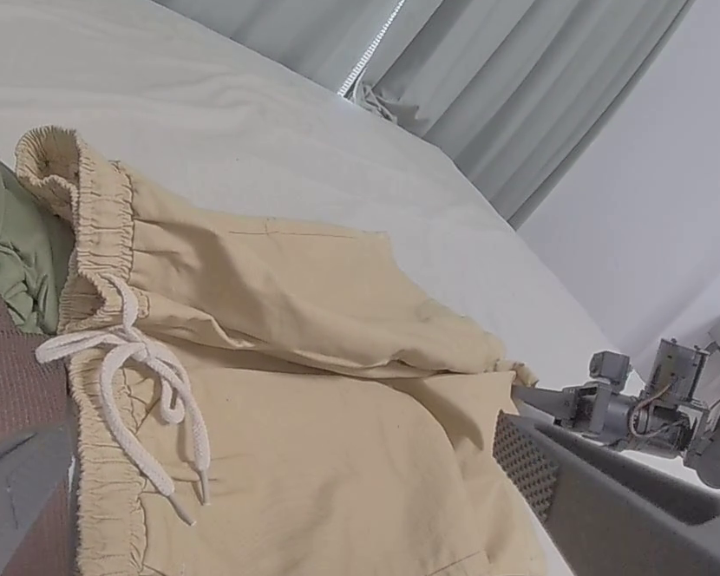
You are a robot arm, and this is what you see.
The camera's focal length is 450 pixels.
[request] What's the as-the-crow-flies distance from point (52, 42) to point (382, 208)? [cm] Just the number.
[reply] 54.5
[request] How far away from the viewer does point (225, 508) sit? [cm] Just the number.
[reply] 21.6
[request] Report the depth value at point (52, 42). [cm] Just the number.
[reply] 40.5
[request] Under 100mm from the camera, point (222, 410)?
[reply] no
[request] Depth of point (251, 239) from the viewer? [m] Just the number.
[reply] 0.405
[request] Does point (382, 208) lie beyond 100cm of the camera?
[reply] no
